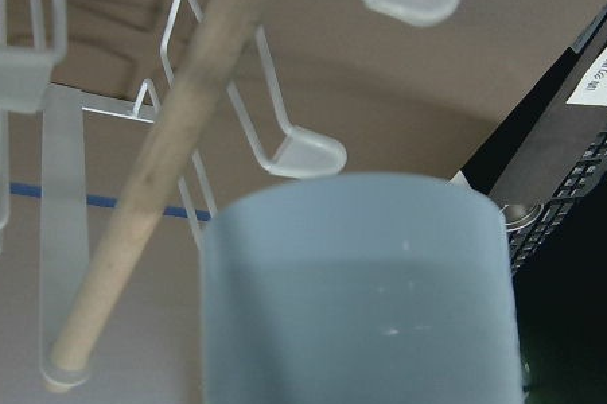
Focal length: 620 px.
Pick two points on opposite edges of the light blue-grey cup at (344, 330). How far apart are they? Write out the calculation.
Real span ≈ 5.9 cm
Edges: (203, 330), (516, 330)
Apparent span = 516 - 203 = 313 px
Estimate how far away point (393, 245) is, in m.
0.104
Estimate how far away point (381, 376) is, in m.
0.097
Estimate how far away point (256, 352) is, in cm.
10.5
